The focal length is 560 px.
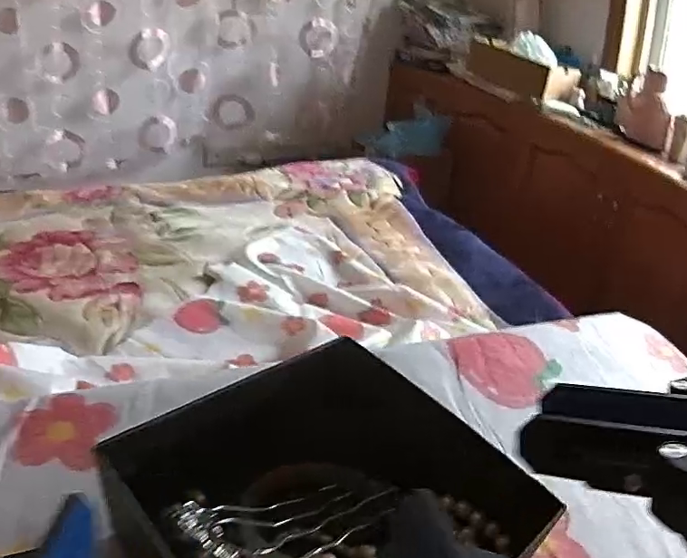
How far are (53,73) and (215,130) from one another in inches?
24.48

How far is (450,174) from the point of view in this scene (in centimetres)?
193.0

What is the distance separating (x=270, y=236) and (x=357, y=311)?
304 millimetres

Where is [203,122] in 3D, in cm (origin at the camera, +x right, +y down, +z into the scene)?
(-48.7, -57.7, 192.8)

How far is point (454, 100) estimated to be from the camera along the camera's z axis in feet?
6.15

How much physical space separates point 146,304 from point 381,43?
1.67 meters

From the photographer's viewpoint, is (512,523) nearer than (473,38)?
Yes

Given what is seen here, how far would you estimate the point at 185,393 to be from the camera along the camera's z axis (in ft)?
0.93

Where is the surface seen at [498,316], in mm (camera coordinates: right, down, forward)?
(275, 60, 963)

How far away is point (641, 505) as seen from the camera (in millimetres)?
261

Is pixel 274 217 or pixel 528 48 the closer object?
pixel 274 217

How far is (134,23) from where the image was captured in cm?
163.4

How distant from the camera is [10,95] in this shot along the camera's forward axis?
5.036ft

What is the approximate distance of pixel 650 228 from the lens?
128.2 cm

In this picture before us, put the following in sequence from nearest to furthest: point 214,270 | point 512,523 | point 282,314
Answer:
point 512,523 < point 282,314 < point 214,270

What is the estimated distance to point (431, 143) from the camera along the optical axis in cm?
185.9

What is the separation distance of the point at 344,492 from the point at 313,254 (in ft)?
2.64
